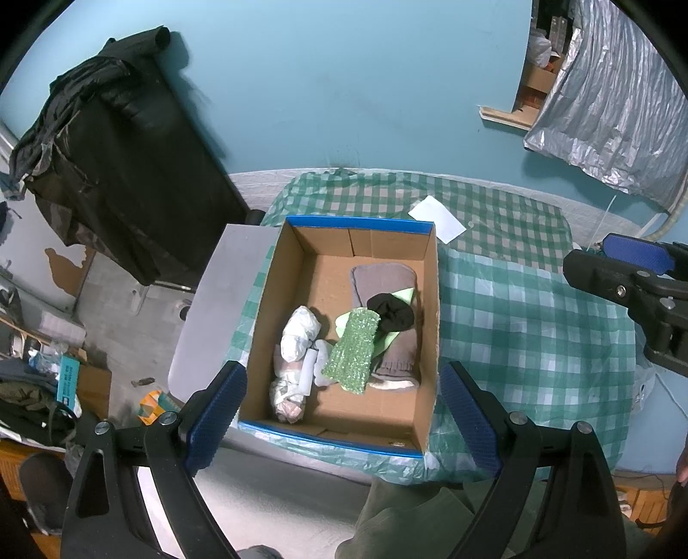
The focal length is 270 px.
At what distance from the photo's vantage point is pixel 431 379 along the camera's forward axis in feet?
0.935

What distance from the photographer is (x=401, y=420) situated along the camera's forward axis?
34.8 centimetres

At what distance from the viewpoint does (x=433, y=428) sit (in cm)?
33.5

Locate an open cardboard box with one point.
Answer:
[429, 310]

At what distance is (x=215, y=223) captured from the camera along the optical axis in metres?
1.020

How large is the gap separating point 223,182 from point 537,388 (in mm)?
1260

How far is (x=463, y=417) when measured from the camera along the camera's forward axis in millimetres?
83

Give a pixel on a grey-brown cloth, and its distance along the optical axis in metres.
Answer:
(382, 277), 0.413 metres

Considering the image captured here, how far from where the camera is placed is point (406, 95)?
0.603 m

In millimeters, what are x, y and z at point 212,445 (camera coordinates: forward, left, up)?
(72, 45, -54)

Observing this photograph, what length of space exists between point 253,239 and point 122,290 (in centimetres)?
173.4

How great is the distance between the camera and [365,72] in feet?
1.806

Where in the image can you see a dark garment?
[107,172]

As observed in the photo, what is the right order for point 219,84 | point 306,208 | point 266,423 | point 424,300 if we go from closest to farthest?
point 266,423, point 424,300, point 219,84, point 306,208

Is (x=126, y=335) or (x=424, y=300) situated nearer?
(x=424, y=300)

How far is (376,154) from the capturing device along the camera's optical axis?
85.1cm

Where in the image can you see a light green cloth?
(401, 297)

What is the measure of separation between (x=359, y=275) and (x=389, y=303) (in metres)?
0.106

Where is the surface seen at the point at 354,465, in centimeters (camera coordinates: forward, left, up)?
(33.0, -1.7, -26.2)

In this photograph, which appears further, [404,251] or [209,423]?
[404,251]

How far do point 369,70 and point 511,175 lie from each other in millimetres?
623
